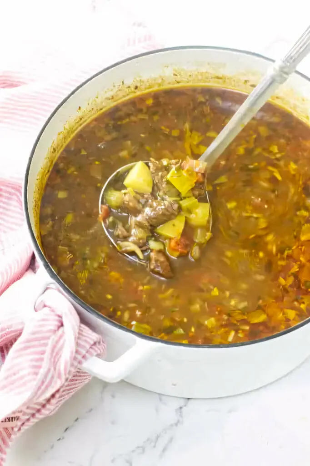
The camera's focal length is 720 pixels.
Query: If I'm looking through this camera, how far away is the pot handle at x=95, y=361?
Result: 576 millimeters
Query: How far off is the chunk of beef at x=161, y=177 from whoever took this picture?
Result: 681 millimeters
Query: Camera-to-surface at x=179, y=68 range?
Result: 737 millimeters
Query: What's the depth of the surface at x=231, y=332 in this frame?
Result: 619 millimeters
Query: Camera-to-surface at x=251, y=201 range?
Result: 689 millimeters
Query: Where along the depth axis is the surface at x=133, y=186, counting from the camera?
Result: 687 millimeters
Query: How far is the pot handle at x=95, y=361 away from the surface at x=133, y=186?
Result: 186 millimeters
